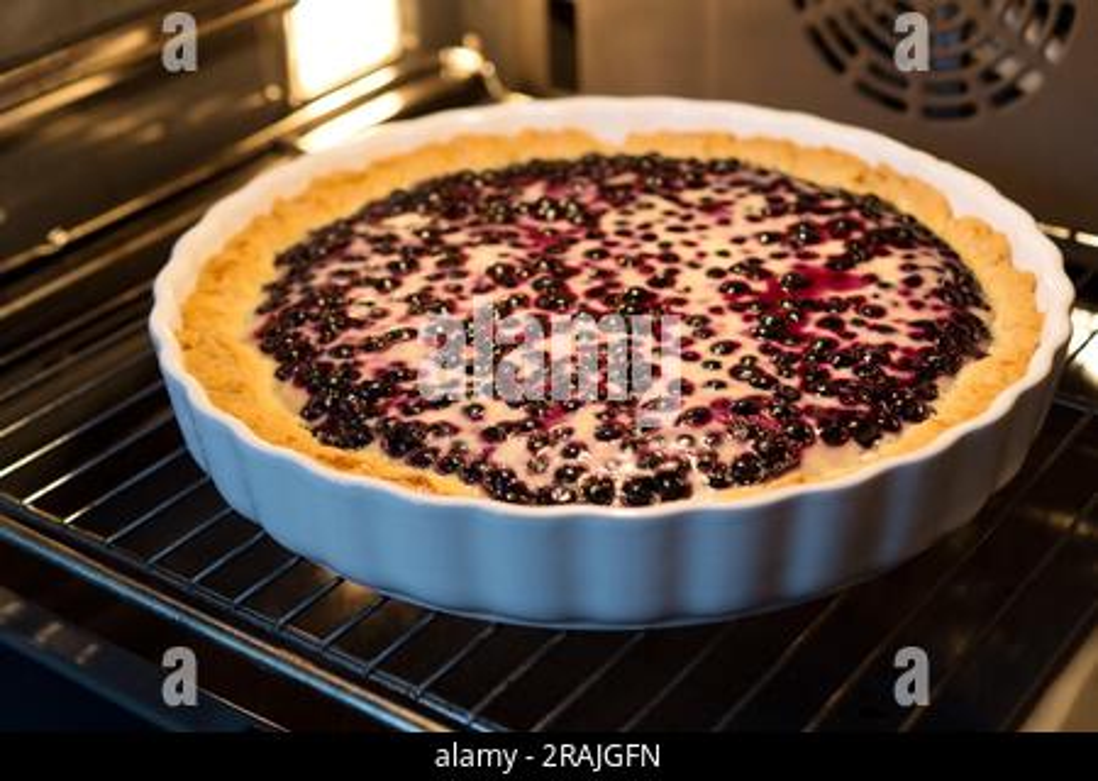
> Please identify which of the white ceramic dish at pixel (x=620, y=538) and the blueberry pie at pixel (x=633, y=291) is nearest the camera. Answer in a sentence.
Comparing how far the white ceramic dish at pixel (x=620, y=538) and the blueberry pie at pixel (x=633, y=291) are from the camera, the nearer is the white ceramic dish.
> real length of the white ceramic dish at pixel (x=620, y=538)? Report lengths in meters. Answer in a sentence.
The longest side of the white ceramic dish at pixel (x=620, y=538) is approximately 0.240 m.
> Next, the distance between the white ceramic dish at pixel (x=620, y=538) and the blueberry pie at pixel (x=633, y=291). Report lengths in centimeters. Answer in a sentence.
The 3D distance between the white ceramic dish at pixel (x=620, y=538) and the blueberry pie at pixel (x=633, y=291) comes to 13.9 cm.
